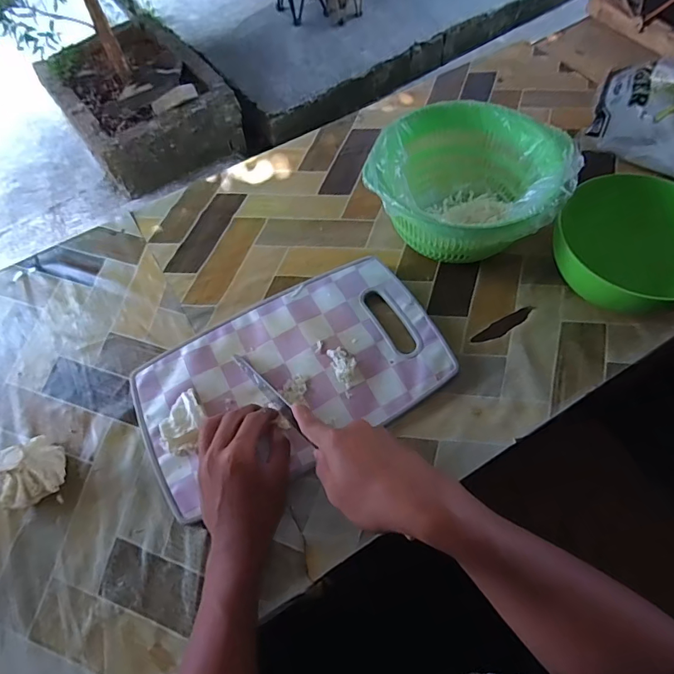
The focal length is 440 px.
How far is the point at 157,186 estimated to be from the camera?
6.903 ft

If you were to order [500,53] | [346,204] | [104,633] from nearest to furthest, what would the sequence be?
1. [104,633]
2. [346,204]
3. [500,53]

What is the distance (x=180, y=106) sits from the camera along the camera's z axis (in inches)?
77.69

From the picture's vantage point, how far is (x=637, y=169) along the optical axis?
668 millimetres

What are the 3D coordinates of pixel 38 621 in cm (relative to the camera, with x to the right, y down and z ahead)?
(-28.6, 27.3, 42.6)

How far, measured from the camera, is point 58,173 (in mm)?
2205

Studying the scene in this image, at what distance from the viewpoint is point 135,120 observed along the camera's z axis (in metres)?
2.03

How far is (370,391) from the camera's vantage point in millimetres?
509

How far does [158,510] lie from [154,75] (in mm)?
2315

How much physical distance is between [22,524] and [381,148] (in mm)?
583

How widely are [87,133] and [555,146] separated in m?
2.08

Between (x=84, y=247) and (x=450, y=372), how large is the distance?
565 mm

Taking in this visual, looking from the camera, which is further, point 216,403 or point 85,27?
point 85,27

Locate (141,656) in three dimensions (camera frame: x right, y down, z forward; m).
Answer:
(-0.179, 0.293, 0.407)

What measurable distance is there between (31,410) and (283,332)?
32.0cm

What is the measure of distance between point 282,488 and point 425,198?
1.459ft

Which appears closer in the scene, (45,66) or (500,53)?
(500,53)

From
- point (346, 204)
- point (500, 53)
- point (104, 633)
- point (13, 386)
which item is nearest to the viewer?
point (104, 633)

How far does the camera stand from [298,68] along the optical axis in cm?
233.6

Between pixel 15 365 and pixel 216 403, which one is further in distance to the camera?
pixel 15 365

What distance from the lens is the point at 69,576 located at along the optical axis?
0.44m

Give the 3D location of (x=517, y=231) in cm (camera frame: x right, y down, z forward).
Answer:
(20.7, -12.1, 50.8)

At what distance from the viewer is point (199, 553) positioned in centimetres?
44.4
